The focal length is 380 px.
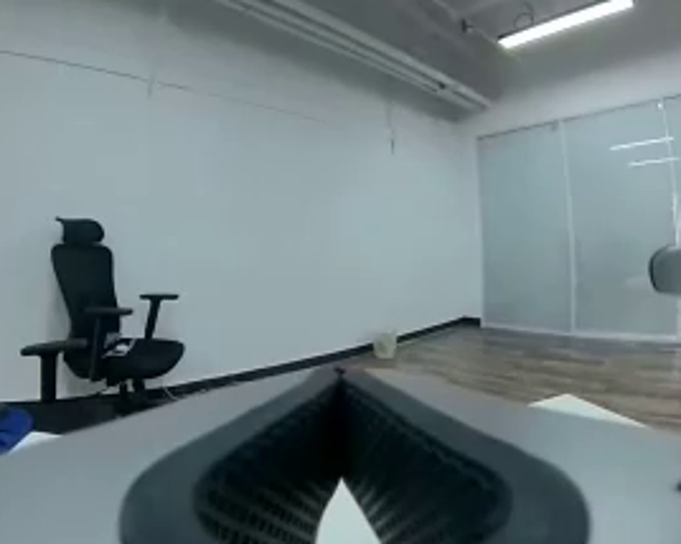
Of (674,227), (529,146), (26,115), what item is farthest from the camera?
(529,146)

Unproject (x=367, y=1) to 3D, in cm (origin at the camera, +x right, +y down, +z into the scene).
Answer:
(27.3, -263.9, 315.9)

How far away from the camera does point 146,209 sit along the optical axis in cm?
226.6

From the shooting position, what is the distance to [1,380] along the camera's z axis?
5.744 feet

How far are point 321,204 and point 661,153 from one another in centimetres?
342.1

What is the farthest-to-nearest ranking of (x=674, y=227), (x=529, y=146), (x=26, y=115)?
(x=529, y=146) → (x=674, y=227) → (x=26, y=115)

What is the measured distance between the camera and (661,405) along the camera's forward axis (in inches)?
83.17

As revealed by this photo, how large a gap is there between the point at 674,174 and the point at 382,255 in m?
3.054

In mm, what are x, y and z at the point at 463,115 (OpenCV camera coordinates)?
(1668, -2042, 4684)

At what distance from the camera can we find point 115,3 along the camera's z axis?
190.7 cm

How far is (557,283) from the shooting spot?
402.7 centimetres

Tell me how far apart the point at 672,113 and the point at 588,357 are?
255.2cm

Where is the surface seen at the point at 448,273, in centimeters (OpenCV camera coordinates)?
(129.2, 3.7, 456.1)

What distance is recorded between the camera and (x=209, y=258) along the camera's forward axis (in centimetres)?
260.4

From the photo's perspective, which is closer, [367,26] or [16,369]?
[16,369]

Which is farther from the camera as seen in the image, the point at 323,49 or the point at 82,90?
the point at 323,49

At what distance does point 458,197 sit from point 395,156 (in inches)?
50.07

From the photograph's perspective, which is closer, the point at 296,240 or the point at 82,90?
the point at 82,90

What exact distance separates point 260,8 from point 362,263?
2.341 meters

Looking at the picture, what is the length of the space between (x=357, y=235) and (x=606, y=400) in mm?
2396

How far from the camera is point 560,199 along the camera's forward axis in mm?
3904

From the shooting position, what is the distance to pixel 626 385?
8.329 ft

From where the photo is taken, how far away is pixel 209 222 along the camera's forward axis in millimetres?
2576
